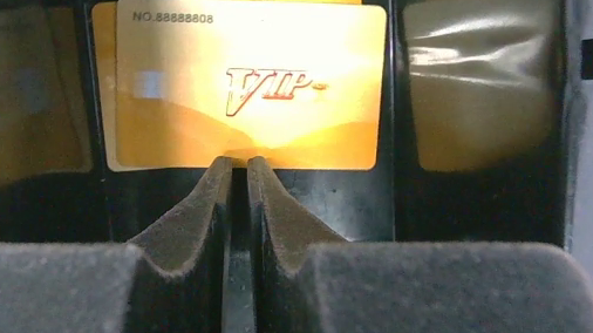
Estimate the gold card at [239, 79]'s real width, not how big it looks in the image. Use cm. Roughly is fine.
5 centimeters.

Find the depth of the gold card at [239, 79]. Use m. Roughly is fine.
0.15 meters.

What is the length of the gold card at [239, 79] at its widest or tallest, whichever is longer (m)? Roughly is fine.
0.09 meters.

